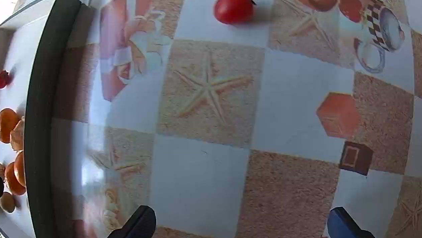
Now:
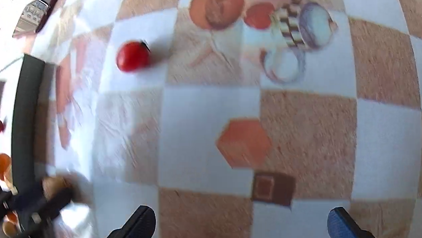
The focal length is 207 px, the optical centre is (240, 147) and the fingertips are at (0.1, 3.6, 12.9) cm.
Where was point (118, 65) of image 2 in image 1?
[216, 13]
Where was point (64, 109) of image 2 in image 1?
[114, 53]
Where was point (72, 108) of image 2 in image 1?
[129, 53]
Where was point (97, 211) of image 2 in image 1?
[154, 176]
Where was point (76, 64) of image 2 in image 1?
[137, 5]
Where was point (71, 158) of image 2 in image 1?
[119, 111]
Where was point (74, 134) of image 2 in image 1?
[128, 83]
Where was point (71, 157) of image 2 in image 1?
[120, 110]
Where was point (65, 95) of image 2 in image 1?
[117, 38]
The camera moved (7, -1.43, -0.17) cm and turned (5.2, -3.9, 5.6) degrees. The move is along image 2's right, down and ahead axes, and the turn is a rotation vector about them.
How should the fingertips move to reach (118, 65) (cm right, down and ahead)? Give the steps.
Same point in image 1: (216, 13)
Lens distortion: too large to triangulate
Estimated depth ≈ 11.5 cm
Right of the camera ≈ -8.3 cm
Down from the camera ≈ -5.6 cm
From the fingertips = (right, down, depth) - fingertips = (-8.3, -5.6, 11.5) - (0.1, 3.6, 12.9) = (-8.4, -9.2, -1.4) cm
Would closing now pinch that exact spot? no
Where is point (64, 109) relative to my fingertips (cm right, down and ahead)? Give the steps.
Same point in image 1: (114, 53)
Lens distortion: too large to triangulate
Estimated depth ≈ 13.7 cm
Right of the camera ≈ -16.1 cm
Down from the camera ≈ -3.5 cm
From the fingertips = (right, down, depth) - fingertips = (-16.1, -3.5, 13.7) - (0.1, 3.6, 12.9) = (-16.2, -7.1, 0.8) cm
Would closing now pinch that exact spot? no
